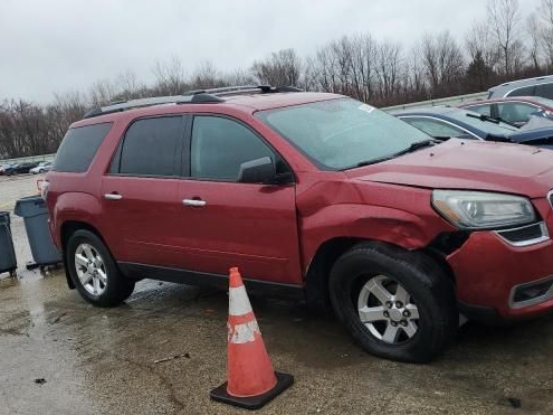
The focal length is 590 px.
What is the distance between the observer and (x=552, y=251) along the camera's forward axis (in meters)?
3.40

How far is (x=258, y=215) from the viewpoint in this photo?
4262 mm

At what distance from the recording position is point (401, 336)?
385 cm

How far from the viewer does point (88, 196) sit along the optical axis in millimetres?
5684

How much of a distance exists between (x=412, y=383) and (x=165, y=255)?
2.43m

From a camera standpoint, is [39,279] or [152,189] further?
[39,279]

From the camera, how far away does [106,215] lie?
5509 mm

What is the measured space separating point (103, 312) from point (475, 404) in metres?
3.94

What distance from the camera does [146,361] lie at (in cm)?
454

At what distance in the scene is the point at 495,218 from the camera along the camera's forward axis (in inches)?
134

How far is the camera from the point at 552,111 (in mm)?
10079

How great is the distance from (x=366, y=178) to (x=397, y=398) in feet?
4.50

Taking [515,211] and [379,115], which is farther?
[379,115]

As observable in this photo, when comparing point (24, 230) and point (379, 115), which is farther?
point (24, 230)

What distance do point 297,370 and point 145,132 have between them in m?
2.54

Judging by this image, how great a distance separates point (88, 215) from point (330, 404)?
10.6ft

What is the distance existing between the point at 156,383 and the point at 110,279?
1876 mm

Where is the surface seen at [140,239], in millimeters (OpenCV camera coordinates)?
(-1190, 284, 5268)

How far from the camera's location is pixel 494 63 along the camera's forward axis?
2336 inches

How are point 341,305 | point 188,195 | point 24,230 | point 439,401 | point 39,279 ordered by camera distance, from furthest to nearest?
point 24,230
point 39,279
point 188,195
point 341,305
point 439,401

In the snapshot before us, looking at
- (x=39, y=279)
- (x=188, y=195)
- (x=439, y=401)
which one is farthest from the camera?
(x=39, y=279)

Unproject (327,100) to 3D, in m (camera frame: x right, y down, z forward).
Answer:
(0.44, -0.91, 5.05)

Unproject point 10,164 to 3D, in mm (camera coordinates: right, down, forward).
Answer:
(-31166, -4966, 71626)
